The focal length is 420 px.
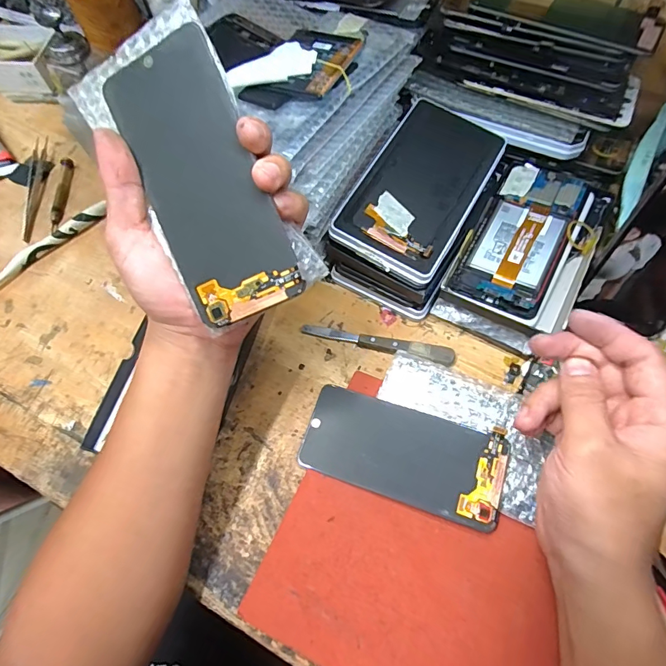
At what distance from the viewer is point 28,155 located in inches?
19.50

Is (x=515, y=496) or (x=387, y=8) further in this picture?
(x=387, y=8)

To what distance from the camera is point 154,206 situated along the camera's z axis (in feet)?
0.81

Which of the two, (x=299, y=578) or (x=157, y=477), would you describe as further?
(x=299, y=578)

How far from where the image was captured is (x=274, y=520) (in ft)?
1.07

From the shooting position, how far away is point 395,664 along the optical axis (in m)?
0.28

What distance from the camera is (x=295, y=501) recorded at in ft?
1.08

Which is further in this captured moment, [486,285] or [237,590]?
[486,285]

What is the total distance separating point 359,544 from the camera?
0.31m

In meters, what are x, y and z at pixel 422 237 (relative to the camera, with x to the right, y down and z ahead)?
(0.078, -0.083, 0.369)

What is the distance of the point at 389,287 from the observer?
0.38m

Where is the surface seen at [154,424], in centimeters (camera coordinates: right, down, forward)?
(-11.3, 5.8, 26.6)

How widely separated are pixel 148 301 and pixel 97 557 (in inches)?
6.24

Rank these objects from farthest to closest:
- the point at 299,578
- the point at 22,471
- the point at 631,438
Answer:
the point at 22,471
the point at 299,578
the point at 631,438

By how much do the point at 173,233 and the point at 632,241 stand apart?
333 millimetres

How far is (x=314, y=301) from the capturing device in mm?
406

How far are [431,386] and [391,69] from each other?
10.59 inches

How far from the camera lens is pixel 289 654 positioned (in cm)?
28.8

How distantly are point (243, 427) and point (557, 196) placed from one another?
34.7 cm

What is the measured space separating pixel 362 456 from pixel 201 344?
0.16 m

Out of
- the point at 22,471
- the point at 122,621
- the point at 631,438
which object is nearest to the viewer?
the point at 631,438

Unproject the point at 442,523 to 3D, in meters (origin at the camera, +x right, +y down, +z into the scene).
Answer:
(0.082, 0.143, 0.317)

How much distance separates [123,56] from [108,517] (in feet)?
0.88
